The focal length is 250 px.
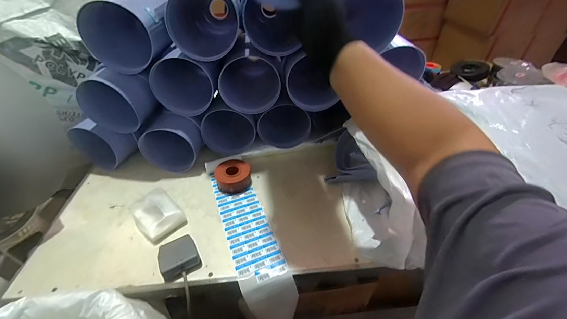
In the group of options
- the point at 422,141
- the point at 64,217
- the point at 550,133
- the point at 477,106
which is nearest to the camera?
the point at 422,141

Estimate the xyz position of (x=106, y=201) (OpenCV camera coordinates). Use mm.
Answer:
(-497, 117, 710)

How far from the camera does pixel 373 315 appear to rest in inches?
33.06

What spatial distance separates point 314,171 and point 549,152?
0.509 meters

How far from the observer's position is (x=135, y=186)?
750mm

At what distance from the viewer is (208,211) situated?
675 millimetres

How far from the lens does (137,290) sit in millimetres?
529

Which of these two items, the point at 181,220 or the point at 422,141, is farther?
the point at 181,220

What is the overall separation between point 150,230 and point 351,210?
0.496m

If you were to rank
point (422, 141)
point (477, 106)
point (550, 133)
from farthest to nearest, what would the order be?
1. point (477, 106)
2. point (550, 133)
3. point (422, 141)

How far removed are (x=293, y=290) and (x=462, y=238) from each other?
1.429 feet

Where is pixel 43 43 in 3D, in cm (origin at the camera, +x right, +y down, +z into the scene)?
(-62.9, -30.4, 66.3)

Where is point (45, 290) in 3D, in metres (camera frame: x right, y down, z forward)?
(-0.498, 0.274, 0.530)

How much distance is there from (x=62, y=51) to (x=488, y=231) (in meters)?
0.985

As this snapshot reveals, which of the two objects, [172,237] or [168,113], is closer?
[172,237]

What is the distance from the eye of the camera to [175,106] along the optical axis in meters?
0.739

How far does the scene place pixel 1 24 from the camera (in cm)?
63.6

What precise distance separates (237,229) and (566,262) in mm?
571

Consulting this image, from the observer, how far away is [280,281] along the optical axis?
1.773ft

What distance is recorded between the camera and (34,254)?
1.957 feet

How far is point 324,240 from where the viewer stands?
0.610 m

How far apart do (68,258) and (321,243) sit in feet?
1.939

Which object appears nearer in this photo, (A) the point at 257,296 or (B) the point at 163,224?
(A) the point at 257,296
